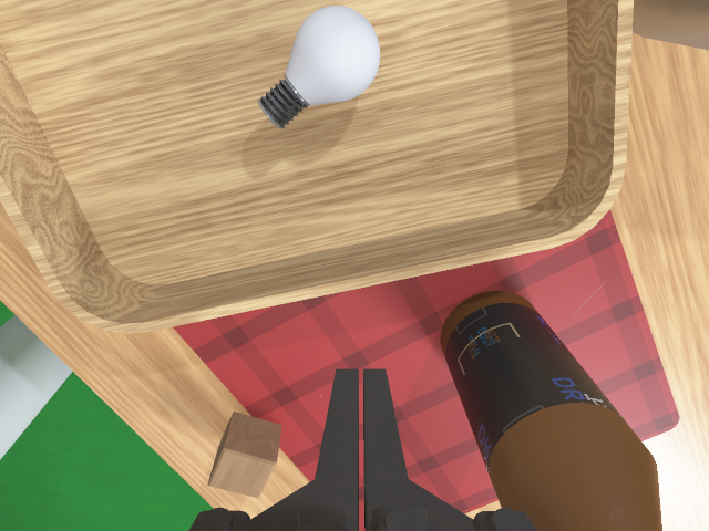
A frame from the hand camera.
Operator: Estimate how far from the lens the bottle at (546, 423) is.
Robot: In this image, the depth of the bottle at (546, 423) is roughly 178 mm.
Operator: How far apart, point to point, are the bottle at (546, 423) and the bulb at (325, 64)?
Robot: The distance separating the bottle at (546, 423) and the bulb at (325, 64) is roughly 165 mm.
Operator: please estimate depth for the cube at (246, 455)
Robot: The estimated depth of the cube at (246, 455) from the camera is 273 mm.
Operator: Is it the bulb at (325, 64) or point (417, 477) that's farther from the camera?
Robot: Of the bulb at (325, 64) and point (417, 477), the more remote from the camera is point (417, 477).
